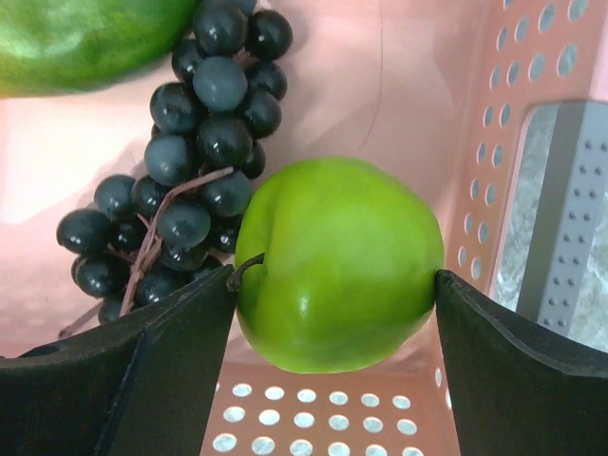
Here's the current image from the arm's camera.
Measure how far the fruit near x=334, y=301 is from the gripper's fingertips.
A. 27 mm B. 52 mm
A

